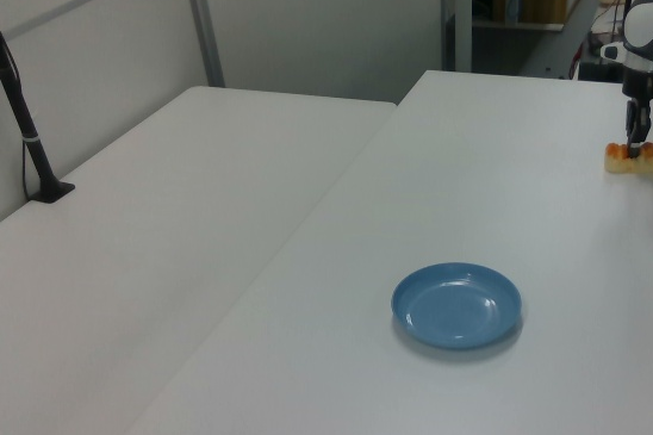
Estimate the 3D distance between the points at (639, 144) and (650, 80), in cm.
13.1
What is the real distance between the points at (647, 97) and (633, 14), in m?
0.20
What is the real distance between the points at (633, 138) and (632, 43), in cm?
23.0
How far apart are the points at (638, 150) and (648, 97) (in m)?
0.11
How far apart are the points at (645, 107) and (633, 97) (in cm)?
3.0
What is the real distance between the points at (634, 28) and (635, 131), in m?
0.23
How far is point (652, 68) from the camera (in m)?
1.30
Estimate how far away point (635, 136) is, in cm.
137.1
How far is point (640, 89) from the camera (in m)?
1.33
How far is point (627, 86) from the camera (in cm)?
135.1
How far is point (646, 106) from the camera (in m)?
1.35
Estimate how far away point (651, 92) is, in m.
1.33
